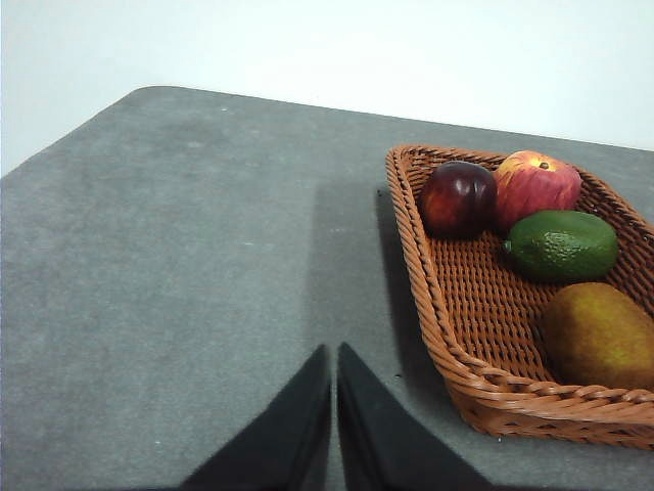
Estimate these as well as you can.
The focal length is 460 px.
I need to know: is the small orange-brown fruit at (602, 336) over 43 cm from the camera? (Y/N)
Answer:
N
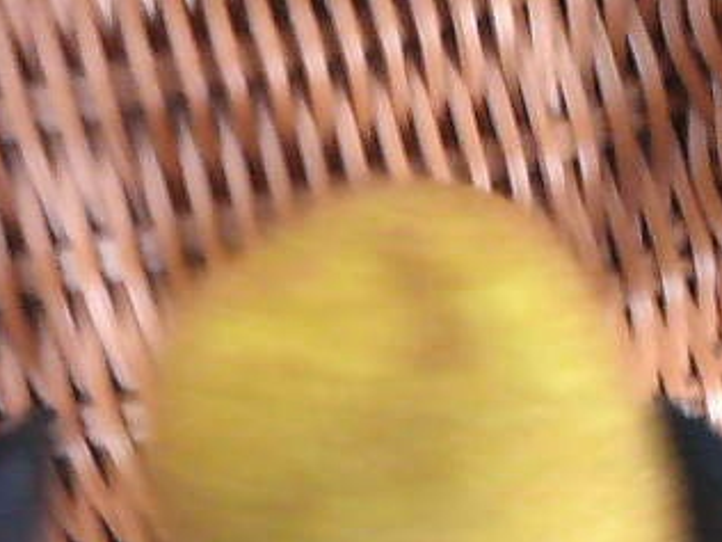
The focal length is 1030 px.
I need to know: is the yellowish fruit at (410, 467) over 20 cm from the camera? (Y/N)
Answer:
N
